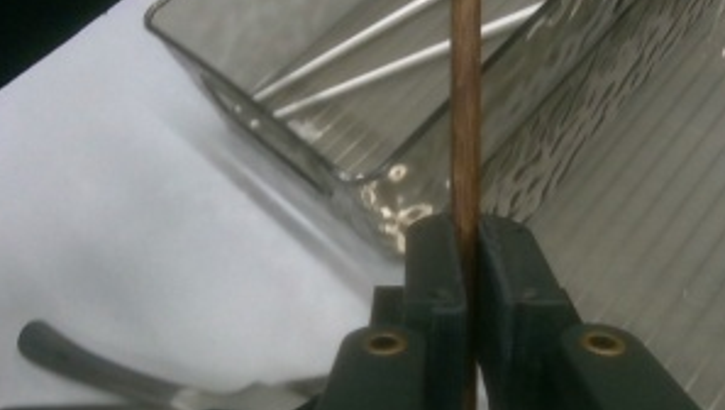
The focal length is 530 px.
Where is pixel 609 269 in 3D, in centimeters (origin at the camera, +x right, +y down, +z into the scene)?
(10.6, 2.8, 21.7)

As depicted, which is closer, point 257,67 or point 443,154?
point 443,154

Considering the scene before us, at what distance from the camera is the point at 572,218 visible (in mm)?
233

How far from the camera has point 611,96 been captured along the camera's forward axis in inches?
9.59

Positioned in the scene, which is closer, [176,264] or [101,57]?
[176,264]

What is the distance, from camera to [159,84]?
350 millimetres

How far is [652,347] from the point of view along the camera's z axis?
0.20 meters

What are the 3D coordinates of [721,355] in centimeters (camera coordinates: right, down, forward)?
(13.9, 5.8, 19.0)

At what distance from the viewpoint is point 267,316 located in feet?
0.83

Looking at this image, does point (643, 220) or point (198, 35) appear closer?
point (643, 220)

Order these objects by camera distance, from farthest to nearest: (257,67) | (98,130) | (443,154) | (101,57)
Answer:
(101,57) > (98,130) > (257,67) > (443,154)

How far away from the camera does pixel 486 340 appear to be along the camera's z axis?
0.08 meters

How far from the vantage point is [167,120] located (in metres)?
0.33

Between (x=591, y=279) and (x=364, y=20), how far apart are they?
0.21m

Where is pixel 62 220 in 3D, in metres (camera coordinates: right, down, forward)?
(-0.167, 0.009, 0.314)

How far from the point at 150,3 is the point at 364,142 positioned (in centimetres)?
21.8

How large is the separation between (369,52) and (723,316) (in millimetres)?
226

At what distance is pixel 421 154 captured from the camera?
0.617 feet

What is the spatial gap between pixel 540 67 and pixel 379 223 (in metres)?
0.09

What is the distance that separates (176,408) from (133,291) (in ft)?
0.24

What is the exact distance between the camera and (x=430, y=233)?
3.73 inches

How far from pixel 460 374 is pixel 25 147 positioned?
1.181 ft

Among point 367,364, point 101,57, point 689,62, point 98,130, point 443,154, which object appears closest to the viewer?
point 367,364
